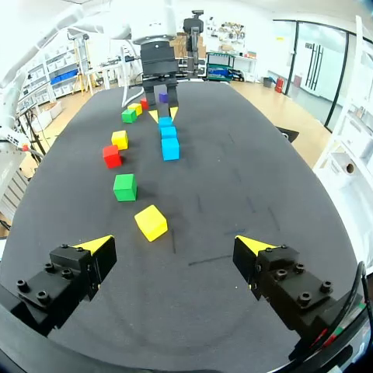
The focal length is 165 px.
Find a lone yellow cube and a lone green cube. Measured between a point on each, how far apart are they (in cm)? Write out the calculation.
Lone yellow cube: at (151, 223), depth ~ 19.1 cm
Lone green cube: at (125, 186), depth ~ 23.0 cm
Offset in the image plane ~ 6.2 cm
Depth offset = 23.0 - 19.1 = 3.9 cm
Total distance = sqrt(offset in the image plane**2 + depth offset**2) = sqrt(6.2**2 + 3.9**2) = 7.3 cm
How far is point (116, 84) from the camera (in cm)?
305.4
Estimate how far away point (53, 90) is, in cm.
317.0
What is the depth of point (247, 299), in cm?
15.0
